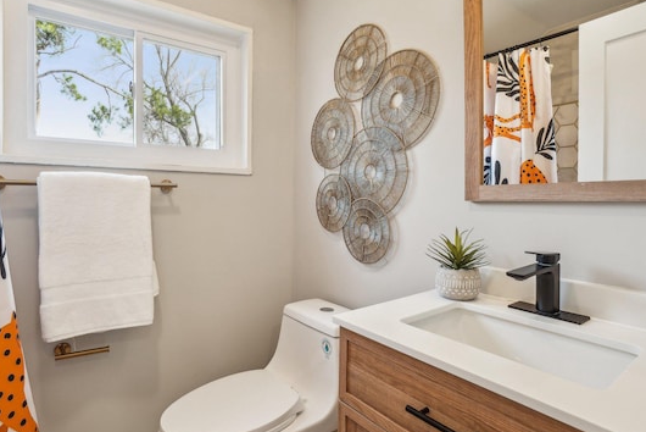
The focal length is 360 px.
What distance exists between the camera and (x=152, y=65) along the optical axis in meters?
1.57

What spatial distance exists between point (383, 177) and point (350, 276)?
0.46m

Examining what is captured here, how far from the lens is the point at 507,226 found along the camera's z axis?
1087 millimetres

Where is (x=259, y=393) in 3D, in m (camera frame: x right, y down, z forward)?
(-0.24, 0.65, 1.36)

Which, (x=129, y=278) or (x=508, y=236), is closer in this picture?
(x=508, y=236)

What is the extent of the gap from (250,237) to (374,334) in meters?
1.06

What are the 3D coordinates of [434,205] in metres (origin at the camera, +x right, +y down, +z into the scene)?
(0.38, -0.04, 1.26)

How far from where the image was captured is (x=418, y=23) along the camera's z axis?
127 centimetres

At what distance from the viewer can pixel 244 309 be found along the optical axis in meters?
1.78

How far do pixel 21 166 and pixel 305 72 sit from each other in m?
1.26

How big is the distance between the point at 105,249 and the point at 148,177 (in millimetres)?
334

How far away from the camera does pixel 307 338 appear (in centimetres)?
149

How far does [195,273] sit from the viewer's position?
1624 mm

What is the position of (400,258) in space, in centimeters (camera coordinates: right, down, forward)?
(28, 15, 137)

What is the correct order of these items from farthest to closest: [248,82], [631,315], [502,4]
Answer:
[248,82], [502,4], [631,315]

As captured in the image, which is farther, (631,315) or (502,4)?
(502,4)

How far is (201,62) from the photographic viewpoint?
67.2 inches

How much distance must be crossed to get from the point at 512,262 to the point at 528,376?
19.5 inches

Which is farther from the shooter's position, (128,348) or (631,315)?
(128,348)

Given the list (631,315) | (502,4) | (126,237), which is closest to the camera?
(631,315)

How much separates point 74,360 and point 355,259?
1.15 meters

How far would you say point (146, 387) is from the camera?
1.52 meters

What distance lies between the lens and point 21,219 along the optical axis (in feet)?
4.07
